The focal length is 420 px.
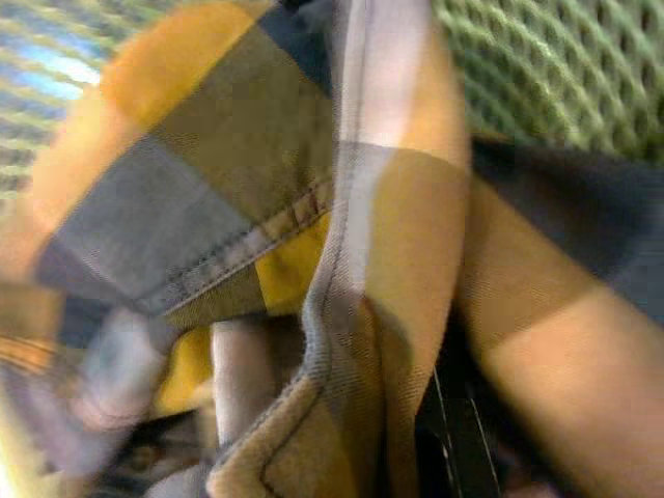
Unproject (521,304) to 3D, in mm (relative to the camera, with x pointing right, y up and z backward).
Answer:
(32, -10, -72)

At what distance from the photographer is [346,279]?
6.7 cm

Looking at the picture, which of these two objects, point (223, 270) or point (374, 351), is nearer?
point (374, 351)

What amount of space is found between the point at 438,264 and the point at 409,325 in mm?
11

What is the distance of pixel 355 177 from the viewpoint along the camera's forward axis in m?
0.071

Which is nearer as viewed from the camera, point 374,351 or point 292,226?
point 374,351

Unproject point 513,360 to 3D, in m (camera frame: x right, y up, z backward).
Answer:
(0.030, -0.019, -0.072)

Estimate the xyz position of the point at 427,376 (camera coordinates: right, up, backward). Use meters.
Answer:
(0.014, -0.020, -0.065)

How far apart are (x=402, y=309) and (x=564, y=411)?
0.032 meters

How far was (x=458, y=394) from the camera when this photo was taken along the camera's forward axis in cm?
7.3

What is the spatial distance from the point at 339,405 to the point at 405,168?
0.126 ft

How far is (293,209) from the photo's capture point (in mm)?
90

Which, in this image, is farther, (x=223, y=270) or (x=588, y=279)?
(x=223, y=270)

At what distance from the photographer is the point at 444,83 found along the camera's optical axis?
0.069m

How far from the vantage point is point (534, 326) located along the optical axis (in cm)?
7.1

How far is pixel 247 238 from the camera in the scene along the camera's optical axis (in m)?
0.095

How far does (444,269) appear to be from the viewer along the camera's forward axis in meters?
0.069

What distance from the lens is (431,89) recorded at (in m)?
0.070

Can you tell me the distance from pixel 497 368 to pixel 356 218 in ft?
0.118

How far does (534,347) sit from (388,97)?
4.9 cm
